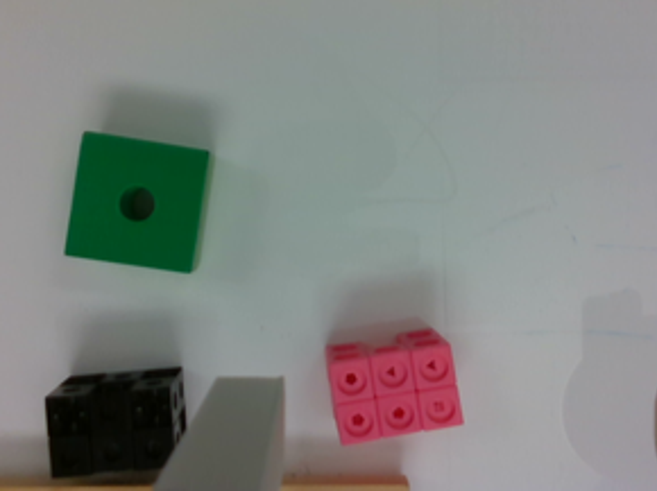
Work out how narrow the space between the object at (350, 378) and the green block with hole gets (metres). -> 0.076
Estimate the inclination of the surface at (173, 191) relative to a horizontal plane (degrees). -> 1
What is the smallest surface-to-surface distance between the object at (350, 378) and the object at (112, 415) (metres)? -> 0.090
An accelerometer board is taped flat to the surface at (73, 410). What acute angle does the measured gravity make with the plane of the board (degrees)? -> 80
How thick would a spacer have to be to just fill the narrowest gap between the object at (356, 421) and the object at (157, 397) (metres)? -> 0.073
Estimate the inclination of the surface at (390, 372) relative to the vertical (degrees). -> 88
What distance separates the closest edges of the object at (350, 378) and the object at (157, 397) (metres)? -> 0.071
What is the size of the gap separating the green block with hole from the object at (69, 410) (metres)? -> 0.058
